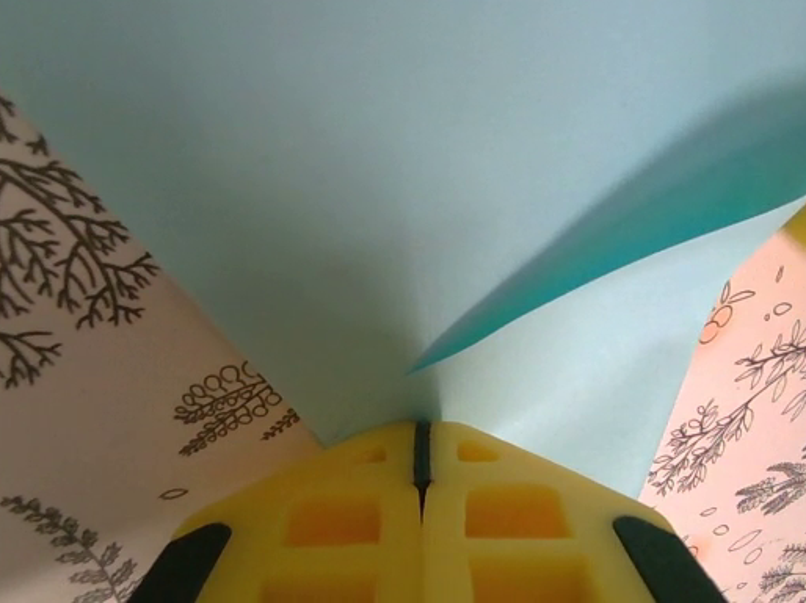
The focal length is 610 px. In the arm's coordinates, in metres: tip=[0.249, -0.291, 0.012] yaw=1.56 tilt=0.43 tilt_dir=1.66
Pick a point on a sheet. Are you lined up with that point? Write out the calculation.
Sheet: pixel (373, 86)
Where the gripper would land: (418, 448)
Gap right in the picture ≈ -0.005 m
Gap up in the picture ≈ 0.056 m
Picture right, in the arm's axes = (cos(yaw), sin(yaw)) = (cos(1.56), sin(1.56)) = (0.011, 1.000)
Picture up, in the arm's axes = (-sin(yaw), cos(yaw)) = (-1.000, 0.011)
Move = gap right * picture right + gap up * picture up = -0.005 * (0.011, 1.000) + 0.056 * (-1.000, 0.011) = (-0.056, -0.004) m
Goal = tip + move = (0.249, -0.291) + (-0.056, -0.004) = (0.193, -0.295) m
Length of the move = sqrt((-0.056)^2 + (-0.004)^2) = 0.056 m
Lined up (within 0.02 m)? 0.056 >= 0.02, so no
